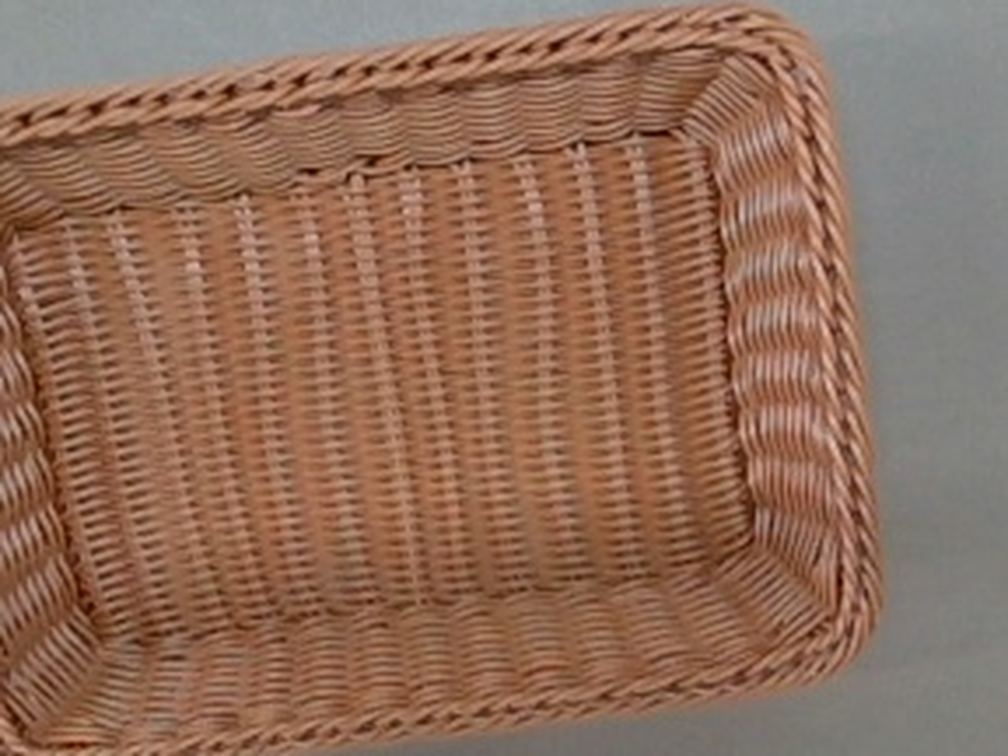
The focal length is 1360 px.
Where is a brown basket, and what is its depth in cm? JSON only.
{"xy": [404, 390], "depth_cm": 53.1}
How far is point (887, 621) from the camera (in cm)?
55.2
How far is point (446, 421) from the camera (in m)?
0.533
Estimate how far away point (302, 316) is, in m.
0.525
